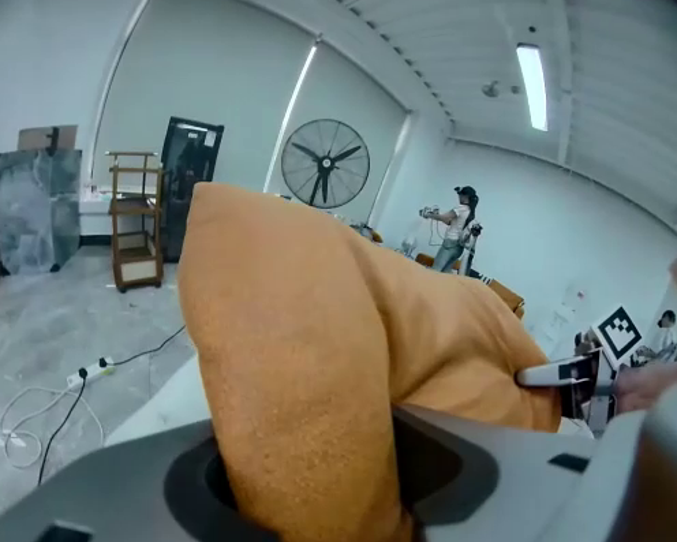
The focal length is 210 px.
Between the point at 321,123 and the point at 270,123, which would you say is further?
the point at 270,123

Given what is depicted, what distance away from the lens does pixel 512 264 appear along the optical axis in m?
2.608

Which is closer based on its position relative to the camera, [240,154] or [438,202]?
[240,154]

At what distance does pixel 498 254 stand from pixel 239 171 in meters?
3.614

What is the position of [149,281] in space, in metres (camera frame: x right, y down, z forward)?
(-1.126, 0.026, 0.960)

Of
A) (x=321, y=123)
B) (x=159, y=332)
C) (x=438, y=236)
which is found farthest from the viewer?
(x=438, y=236)

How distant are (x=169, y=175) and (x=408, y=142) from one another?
3.064 meters

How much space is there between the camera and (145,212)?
86.0 cm

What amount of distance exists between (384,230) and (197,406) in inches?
133.36

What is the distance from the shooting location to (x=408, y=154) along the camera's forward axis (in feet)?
9.657

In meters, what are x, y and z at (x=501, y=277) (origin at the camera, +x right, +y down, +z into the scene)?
(2.460, 0.030, 2.698)

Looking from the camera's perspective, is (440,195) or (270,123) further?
(440,195)

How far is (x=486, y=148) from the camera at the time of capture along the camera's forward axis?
2.887 meters

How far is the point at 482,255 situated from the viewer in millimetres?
2921

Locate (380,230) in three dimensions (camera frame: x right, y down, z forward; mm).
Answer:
(667, -665, 3313)

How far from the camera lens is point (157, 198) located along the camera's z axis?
0.877m

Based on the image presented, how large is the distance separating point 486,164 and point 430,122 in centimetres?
112.0

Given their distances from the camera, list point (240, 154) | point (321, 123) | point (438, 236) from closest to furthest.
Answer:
point (321, 123) → point (240, 154) → point (438, 236)

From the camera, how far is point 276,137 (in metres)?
2.022

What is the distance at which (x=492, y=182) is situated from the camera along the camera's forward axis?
9.346 feet

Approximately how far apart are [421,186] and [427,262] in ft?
4.461

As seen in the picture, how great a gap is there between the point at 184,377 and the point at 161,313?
0.821 metres

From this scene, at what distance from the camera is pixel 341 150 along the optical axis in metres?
1.745
